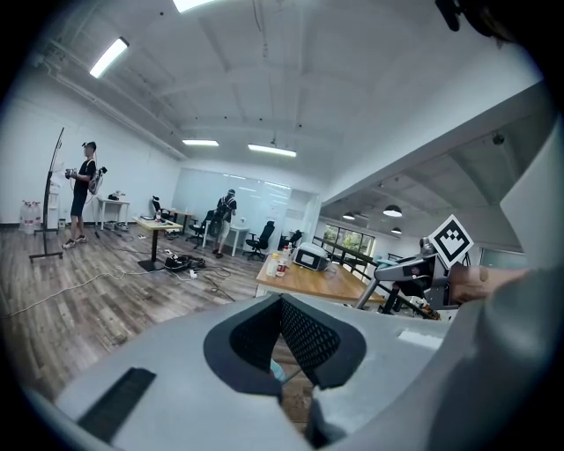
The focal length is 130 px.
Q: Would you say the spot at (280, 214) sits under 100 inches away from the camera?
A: no
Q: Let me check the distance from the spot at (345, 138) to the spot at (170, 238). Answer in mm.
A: ~5608 millimeters
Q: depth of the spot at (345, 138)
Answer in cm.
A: 299.5 centimeters from the camera.
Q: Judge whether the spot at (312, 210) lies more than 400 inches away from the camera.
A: no
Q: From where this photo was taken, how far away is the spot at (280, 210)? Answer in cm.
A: It's roughly 434.8 centimeters from the lens.
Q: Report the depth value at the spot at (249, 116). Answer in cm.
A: Somewhere near 301.2 centimeters.
